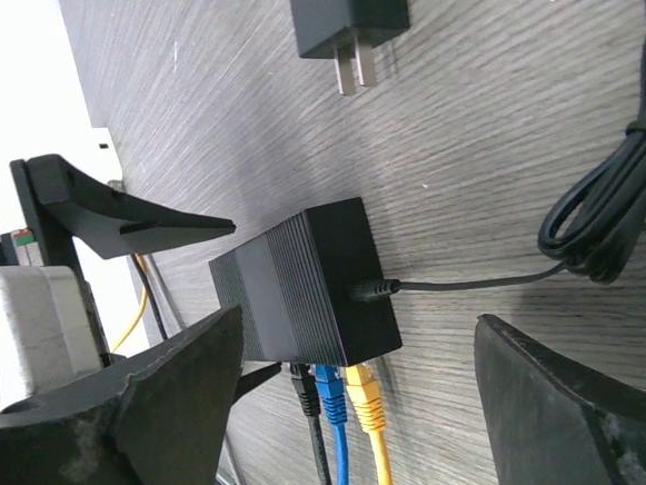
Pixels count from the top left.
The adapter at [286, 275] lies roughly 76 mm from the fingertips.
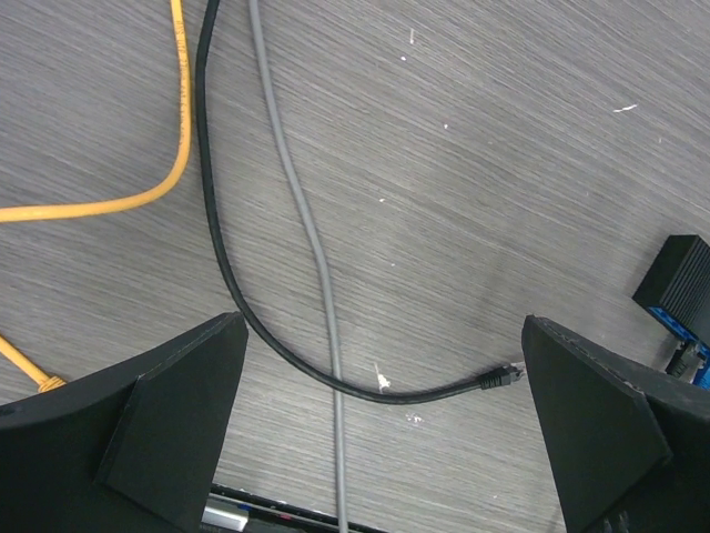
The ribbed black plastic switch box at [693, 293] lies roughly 331 mm from the fingertips.
